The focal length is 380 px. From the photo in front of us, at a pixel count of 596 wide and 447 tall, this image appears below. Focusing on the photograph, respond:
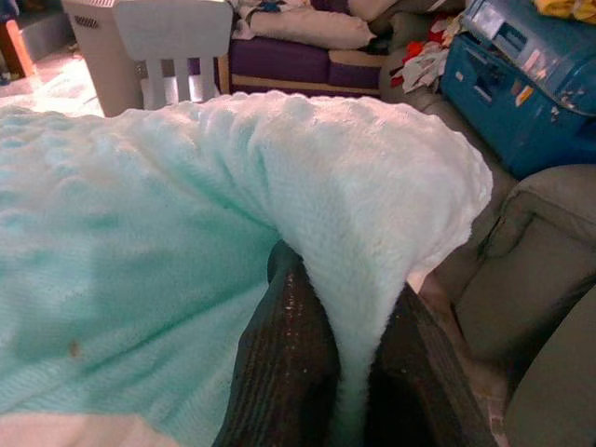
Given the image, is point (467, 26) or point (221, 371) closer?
point (221, 371)

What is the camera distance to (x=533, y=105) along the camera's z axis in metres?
0.824

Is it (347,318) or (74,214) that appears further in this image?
(74,214)

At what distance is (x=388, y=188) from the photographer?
0.236ft

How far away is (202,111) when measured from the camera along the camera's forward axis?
0.127 meters

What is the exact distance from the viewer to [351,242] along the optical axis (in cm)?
6.6

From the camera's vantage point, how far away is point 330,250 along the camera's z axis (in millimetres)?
67

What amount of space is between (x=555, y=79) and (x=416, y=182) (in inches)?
35.67

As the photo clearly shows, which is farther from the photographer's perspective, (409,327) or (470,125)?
(470,125)

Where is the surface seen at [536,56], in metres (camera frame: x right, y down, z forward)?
(0.529, -0.369, 0.833)

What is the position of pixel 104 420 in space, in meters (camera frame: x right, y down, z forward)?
(-0.045, 0.046, 0.088)

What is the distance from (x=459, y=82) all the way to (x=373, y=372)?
128.0 cm

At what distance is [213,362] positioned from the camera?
94mm

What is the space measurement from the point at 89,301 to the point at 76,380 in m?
0.019

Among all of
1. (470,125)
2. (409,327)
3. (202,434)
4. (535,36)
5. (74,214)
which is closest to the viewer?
(409,327)

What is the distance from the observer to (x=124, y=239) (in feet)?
0.356

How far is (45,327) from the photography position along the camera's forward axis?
9.7cm

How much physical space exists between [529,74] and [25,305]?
1014 millimetres

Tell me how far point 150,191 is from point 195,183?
0.014 m

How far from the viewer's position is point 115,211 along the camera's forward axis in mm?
112

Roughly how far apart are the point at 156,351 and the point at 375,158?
71 millimetres

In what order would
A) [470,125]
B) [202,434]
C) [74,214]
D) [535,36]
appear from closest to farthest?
[202,434] < [74,214] < [535,36] < [470,125]

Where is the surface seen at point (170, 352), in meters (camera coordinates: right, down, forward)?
(-0.032, 0.033, 0.096)
